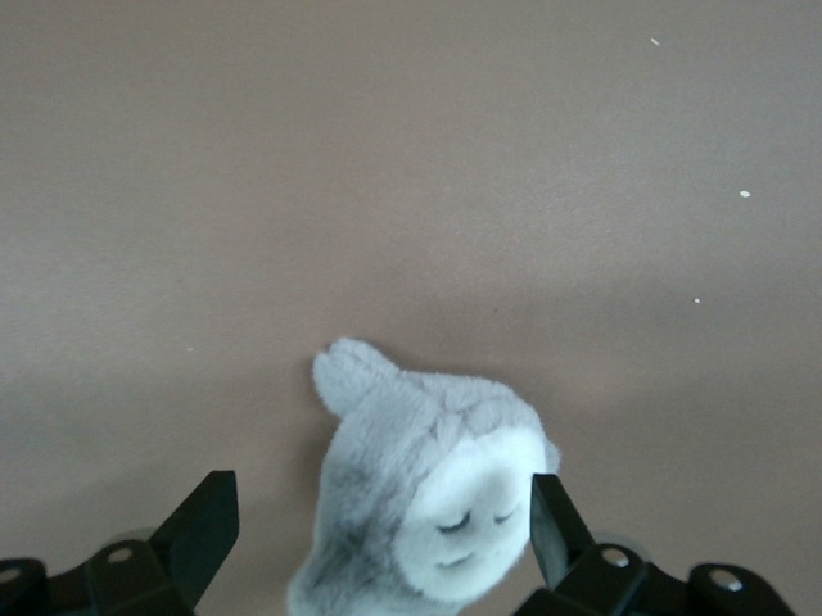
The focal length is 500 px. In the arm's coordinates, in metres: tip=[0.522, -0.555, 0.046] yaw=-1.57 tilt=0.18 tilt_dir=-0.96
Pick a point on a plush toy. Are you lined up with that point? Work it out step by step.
Plush toy: pixel (432, 507)
Going straight down, the gripper lands at: (383, 501)
Offset right in the picture ≈ 0.013 m
Offset up in the picture ≈ 0.005 m
Picture right, in the arm's axes = (cos(yaw), sin(yaw)) = (cos(-1.57), sin(-1.57)) = (0.001, -1.000)
Picture up, in the arm's axes = (-sin(yaw), cos(yaw)) = (1.000, 0.001)
Move = offset right · picture right + offset up · picture up = 0.013 · (0.001, -1.000) + 0.005 · (1.000, 0.001) = (0.005, -0.013) m
Target = tip + move = (0.522, -0.555) + (0.005, -0.013) = (0.527, -0.568) m
Length of the move = √(0.005² + (-0.013)²) = 0.014 m
Lined up (within 0.02 m)? 0.014 < 0.02, so yes
